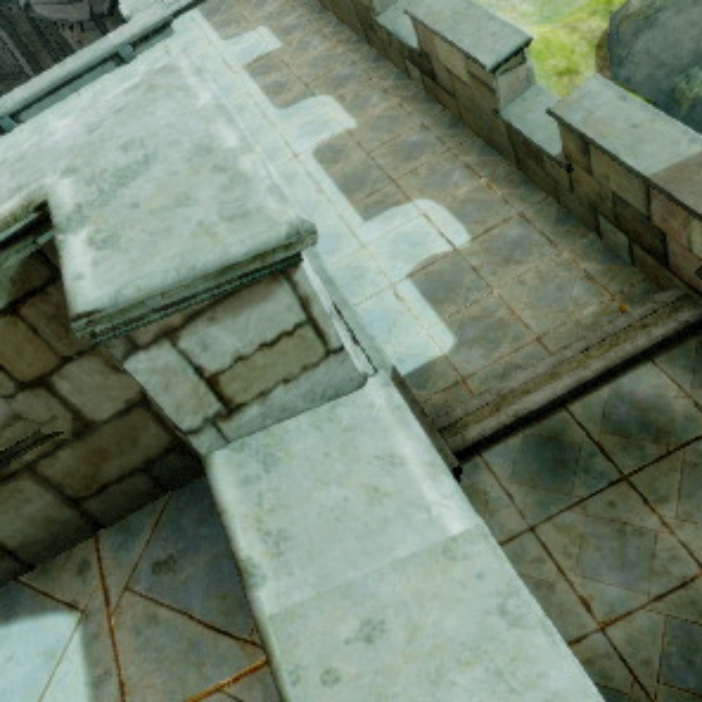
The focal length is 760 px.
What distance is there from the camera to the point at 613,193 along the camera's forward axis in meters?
8.88

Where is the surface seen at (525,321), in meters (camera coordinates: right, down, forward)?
(2.00, -0.42, 9.56)

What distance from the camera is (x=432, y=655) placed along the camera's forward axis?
2.04 m

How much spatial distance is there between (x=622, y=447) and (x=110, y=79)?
14.2 meters

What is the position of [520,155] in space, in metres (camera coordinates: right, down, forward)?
(2.26, -2.73, 10.65)

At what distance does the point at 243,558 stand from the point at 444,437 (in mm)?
6505

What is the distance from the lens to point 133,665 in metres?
3.07

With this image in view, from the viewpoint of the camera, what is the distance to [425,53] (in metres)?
11.6

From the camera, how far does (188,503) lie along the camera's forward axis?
3416 millimetres

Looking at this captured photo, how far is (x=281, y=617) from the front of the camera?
2.13 meters

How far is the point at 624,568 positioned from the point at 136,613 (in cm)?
545

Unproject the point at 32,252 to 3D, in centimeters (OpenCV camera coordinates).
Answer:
(-105, -32, 235)

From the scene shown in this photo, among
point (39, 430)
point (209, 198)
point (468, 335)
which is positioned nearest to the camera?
point (209, 198)

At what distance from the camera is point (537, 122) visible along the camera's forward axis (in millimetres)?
9957

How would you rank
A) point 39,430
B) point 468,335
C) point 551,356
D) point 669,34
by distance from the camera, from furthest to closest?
point 669,34
point 468,335
point 551,356
point 39,430

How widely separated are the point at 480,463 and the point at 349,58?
8.90 meters

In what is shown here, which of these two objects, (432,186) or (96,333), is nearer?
(96,333)

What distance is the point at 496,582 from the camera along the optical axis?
7.00ft

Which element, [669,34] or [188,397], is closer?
[188,397]

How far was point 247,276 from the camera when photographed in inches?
80.4

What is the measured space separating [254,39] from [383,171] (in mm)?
6059

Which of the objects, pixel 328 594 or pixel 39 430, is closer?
pixel 328 594

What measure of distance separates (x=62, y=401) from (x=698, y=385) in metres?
7.01
